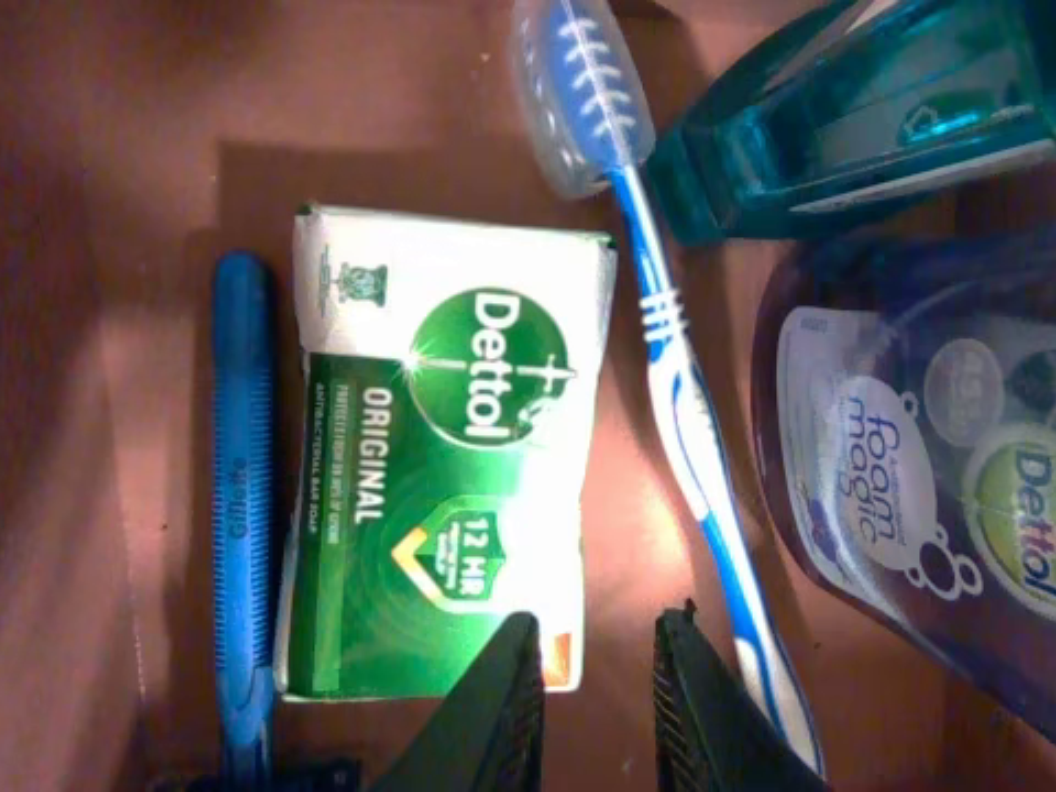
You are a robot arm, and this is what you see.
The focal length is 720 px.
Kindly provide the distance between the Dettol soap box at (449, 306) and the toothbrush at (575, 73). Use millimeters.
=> Somewhere around 49 mm.
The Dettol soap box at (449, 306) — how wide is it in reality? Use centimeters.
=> Just about 4.8 cm.
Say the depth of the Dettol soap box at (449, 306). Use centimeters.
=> It's 12.1 cm away.
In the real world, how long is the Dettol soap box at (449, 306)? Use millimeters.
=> Probably 83 mm.
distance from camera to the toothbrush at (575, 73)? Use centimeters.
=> Estimated at 13.0 cm.
